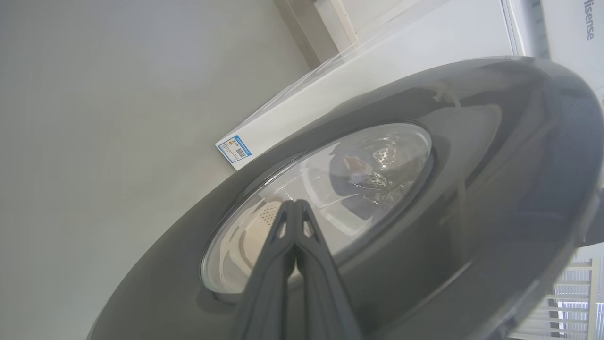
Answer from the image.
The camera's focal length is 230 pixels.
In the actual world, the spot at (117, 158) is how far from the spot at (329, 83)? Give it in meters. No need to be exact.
Just about 0.50 meters.

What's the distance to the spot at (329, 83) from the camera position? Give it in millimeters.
431 millimeters, roughly.

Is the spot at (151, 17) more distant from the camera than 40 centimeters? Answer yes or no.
Yes.

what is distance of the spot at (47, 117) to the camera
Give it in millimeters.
Somewhere near 440 millimeters.

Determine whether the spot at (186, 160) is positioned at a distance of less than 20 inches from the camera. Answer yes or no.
No.

